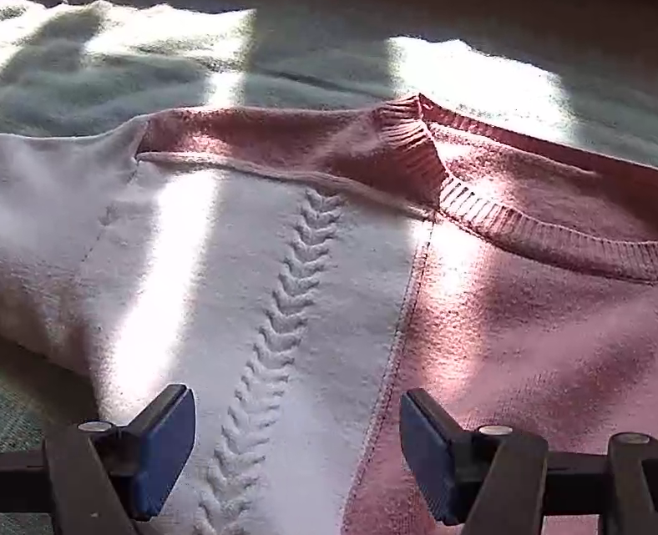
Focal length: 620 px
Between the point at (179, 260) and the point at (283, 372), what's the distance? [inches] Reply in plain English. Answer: The 3D distance between the point at (179, 260) and the point at (283, 372) comes to 3.4in.
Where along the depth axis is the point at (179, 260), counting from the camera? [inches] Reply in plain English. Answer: From the viewpoint of this photo, the point at (179, 260) is 12.4in away.
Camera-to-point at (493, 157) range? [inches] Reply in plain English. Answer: Measured from the camera, the point at (493, 157) is 14.1in away.
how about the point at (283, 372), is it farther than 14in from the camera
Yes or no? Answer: no
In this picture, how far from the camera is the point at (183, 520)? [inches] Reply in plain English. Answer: The camera is separated from the point at (183, 520) by 8.2in.
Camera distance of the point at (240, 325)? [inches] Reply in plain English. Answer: The distance from the camera to the point at (240, 325) is 11.6in.
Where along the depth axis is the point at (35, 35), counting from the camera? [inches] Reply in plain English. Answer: The distance between the lens and the point at (35, 35) is 16.8in.
